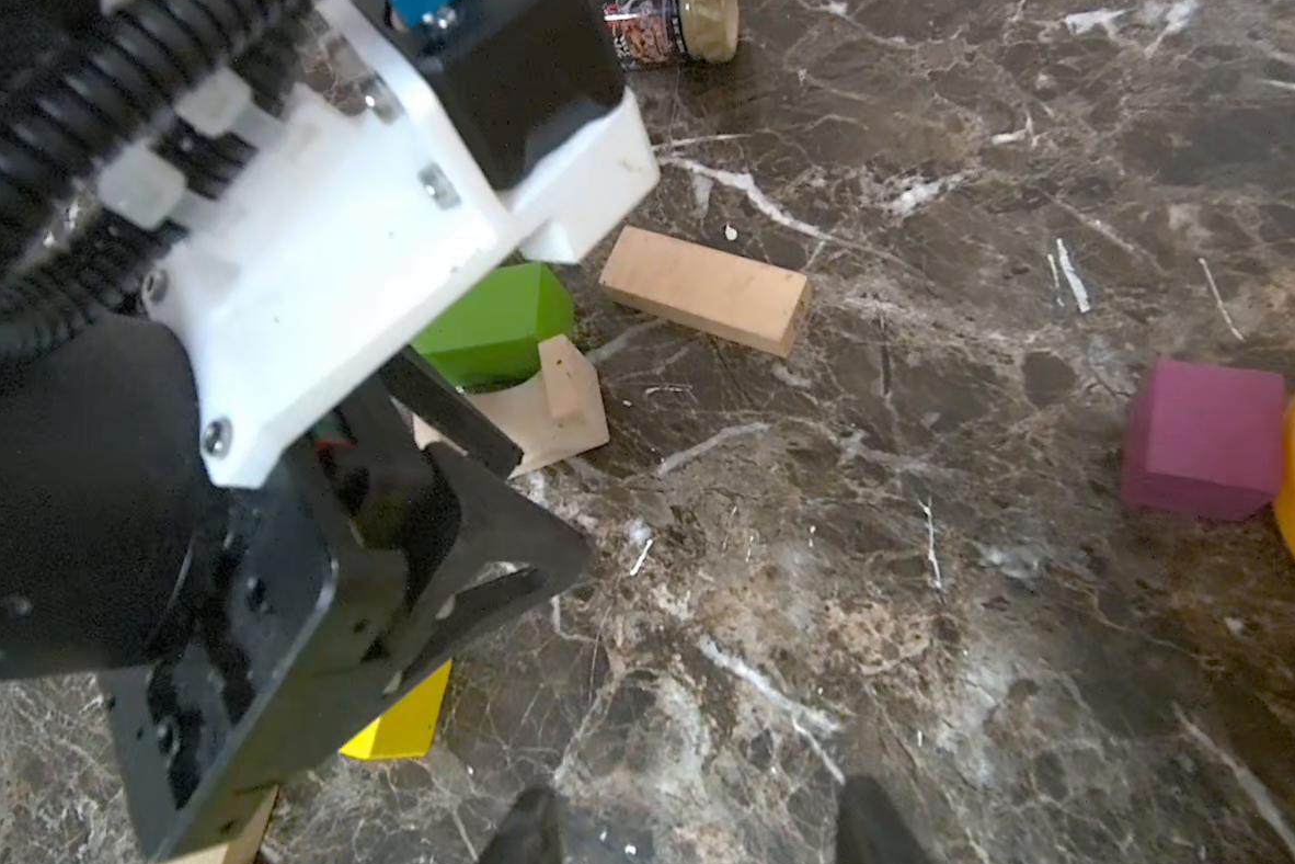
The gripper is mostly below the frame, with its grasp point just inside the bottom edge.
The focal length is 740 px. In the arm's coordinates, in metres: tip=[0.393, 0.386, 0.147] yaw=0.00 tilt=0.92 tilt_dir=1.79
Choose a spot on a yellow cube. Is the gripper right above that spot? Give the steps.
Yellow cube: pixel (404, 741)
Where the gripper would land: (822, 787)
Error right in the picture ≈ -0.130 m
Error up in the picture ≈ 0.009 m
Picture right, in the arm's axes = (cos(yaw), sin(yaw)) = (cos(0.00), sin(0.00)) = (1.000, 0.000)
Picture up, in the arm's axes = (-sin(yaw), cos(yaw)) = (0.000, 1.000)
Move = error right × picture right + error up × picture up = -0.130 × (1.000, 0.000) + 0.009 × (0.000, 1.000) = (-0.130, 0.009) m
Target = tip + move = (0.393, 0.386) + (-0.130, 0.009) = (0.263, 0.395) m
Distance to move = √((-0.130)² + 0.009²) = 0.130 m
Lined up (within 0.02 m)? 0.130 ≥ 0.02, so no
